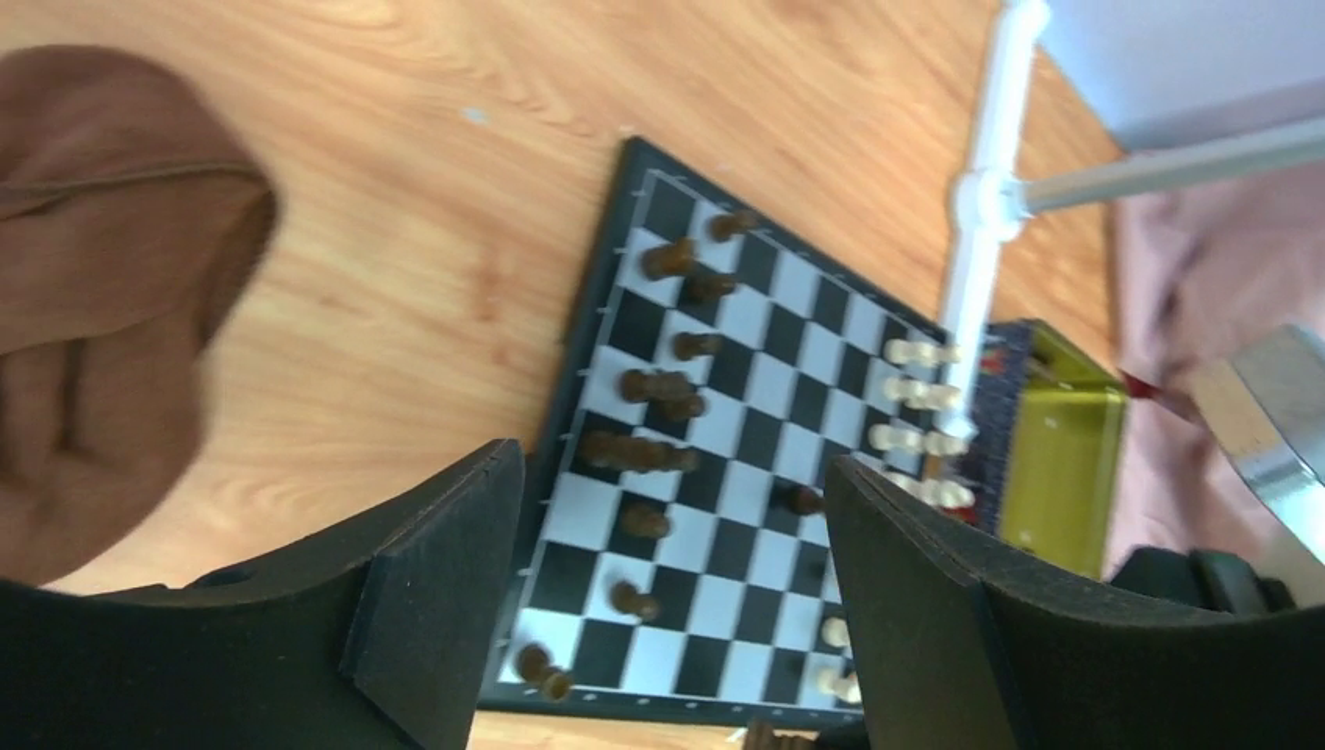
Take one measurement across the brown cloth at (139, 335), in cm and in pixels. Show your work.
Actual size ≈ 15.3 cm
Endpoints: (139, 60), (139, 522)
Size in pixels = 522 − 60 = 462 px
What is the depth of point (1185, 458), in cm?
64.7
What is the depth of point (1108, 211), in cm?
66.5
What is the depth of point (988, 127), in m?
0.525
